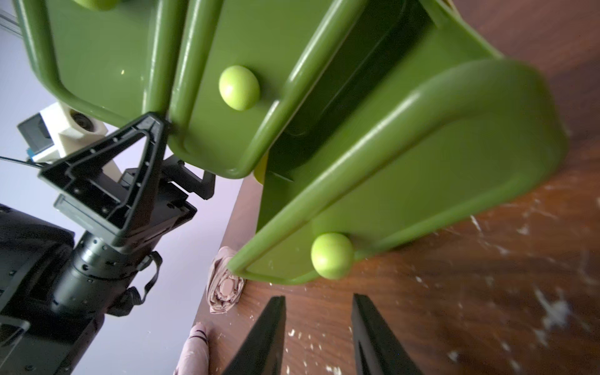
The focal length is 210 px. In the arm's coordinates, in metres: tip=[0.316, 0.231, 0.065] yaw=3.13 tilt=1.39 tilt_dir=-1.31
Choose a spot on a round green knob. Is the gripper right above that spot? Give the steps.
Round green knob: pixel (238, 82)
Spot straight below the gripper: (305, 307)
Error right in the image ≈ 0.024 m, after correcting for the viewing angle (in raw pixels, the point is left of the landing spot)
Error up in the image ≈ 0.098 m
Image right, in the arm's axes = (cos(yaw), sin(yaw)) = (cos(3.13), sin(3.13)) = (-1.000, 0.012)
Image up, in the arm's axes = (-sin(yaw), cos(yaw)) = (-0.012, -1.000)
Move = error right × image right + error up × image up = 0.024 × (-1.000, 0.012) + 0.098 × (-0.012, -1.000) = (-0.025, -0.098) m
Target = tip + move = (0.316, 0.231) + (-0.025, -0.098) = (0.291, 0.133) m
Distance to move = √((-0.025)² + (-0.098)²) = 0.101 m
Lined up (within 0.02 m)? 0.101 ≥ 0.02, so no
